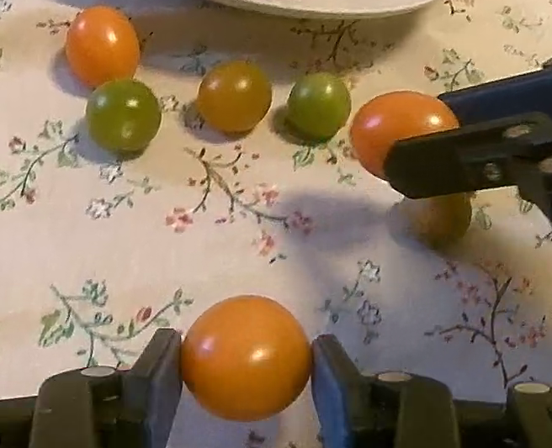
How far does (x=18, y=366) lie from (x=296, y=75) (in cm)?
18.1

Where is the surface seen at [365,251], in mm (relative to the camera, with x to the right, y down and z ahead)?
(33, 10, 231)

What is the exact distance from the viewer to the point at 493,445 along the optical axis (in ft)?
0.307

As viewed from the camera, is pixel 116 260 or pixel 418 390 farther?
pixel 116 260

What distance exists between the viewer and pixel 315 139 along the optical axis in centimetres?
26.4

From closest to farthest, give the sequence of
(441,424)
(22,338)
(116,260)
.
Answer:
(441,424), (22,338), (116,260)

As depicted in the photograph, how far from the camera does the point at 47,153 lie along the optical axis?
231 millimetres

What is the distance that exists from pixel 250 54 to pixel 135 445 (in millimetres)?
223

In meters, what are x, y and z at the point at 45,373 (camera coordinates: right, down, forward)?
(-0.070, 0.046, 0.178)

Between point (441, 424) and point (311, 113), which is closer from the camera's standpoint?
point (441, 424)

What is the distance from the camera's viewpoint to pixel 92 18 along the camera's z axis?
24.4 centimetres

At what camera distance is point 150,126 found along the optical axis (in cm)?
23.2

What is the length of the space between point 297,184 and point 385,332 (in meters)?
0.070

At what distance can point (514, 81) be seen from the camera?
18.4 centimetres

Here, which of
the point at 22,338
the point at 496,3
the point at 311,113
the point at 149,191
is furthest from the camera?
the point at 496,3

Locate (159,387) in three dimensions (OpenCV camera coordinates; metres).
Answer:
(-0.022, 0.031, 0.115)

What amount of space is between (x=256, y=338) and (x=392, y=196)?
0.127 meters

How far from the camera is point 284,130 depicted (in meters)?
0.263

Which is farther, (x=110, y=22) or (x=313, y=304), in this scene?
(x=110, y=22)

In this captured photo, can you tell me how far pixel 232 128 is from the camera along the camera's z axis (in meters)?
0.248

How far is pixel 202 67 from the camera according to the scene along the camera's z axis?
0.916ft

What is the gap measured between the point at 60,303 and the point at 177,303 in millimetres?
38

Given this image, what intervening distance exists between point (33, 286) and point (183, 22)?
0.152m
